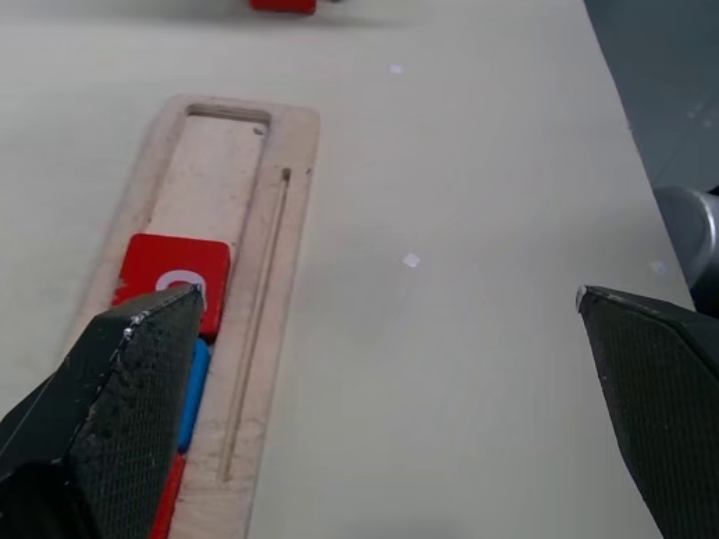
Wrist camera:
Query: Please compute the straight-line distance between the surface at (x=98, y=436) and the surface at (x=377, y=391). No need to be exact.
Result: Approximately 10 cm.
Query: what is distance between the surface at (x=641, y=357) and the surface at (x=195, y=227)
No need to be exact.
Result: Approximately 13 cm.
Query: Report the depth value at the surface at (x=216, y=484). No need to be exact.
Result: Approximately 14 cm.
